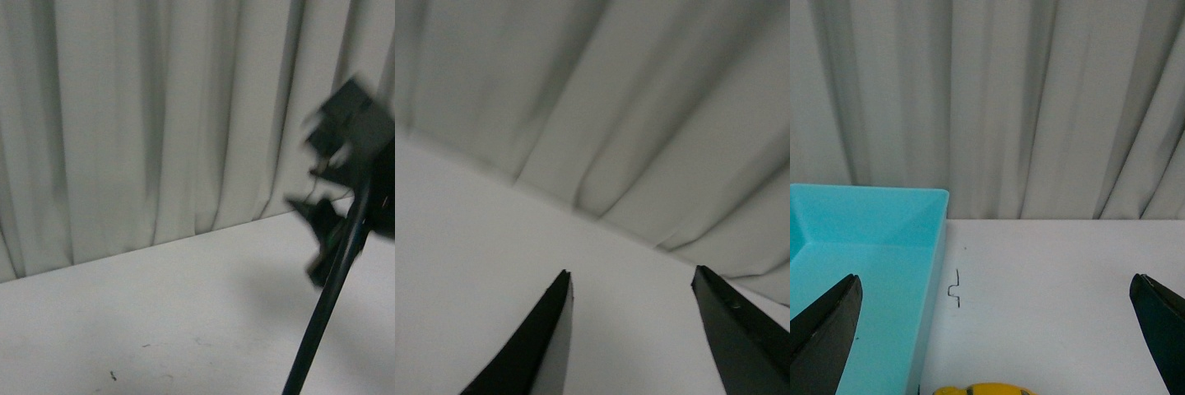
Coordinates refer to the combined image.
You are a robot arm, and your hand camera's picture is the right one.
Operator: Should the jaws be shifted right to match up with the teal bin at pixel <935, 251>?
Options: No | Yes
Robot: No
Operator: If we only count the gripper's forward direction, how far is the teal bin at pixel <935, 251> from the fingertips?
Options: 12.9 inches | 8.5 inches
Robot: 8.5 inches
